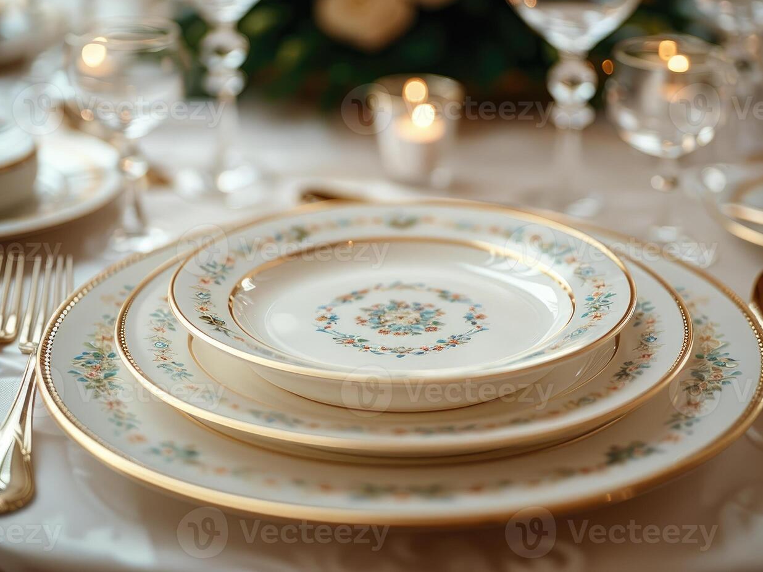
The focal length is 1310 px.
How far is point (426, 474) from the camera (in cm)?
49.7
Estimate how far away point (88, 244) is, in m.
0.734
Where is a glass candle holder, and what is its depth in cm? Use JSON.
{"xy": [416, 126], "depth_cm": 84.1}
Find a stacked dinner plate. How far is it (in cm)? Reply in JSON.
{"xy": [404, 364], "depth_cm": 55.0}
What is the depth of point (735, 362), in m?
0.562
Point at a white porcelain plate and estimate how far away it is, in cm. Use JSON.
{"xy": [403, 490], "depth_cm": 48.7}
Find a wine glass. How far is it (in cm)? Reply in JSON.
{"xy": [128, 100], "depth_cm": 73.7}
